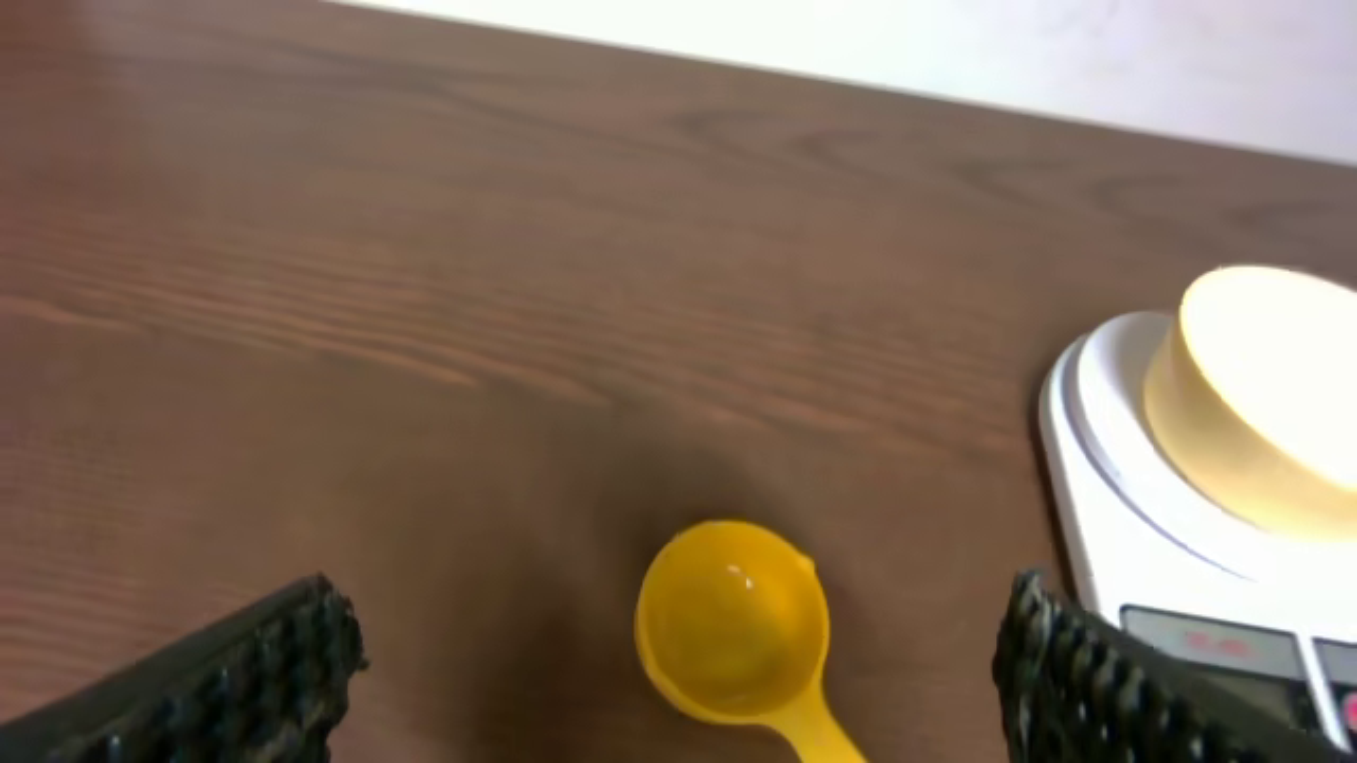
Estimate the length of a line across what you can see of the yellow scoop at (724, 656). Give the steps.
Physical size ~ 6.2 cm
Edge pixels: (647, 676), (830, 630)
Size in the image = sqrt((830 - 647)**2 + (676 - 630)**2) = 189 px
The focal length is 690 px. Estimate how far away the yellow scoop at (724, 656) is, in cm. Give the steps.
Distance from the camera = focal length * physical size / size in the image = 690 * 6.2 / 189 = 22.6 cm
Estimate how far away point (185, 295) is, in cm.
32.4
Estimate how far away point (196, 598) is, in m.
0.239
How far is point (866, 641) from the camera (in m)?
0.255
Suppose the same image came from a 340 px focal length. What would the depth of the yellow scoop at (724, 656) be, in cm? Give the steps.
Distance from the camera = focal length * physical size / size in the image = 340 * 6.2 / 189 = 11.2 cm
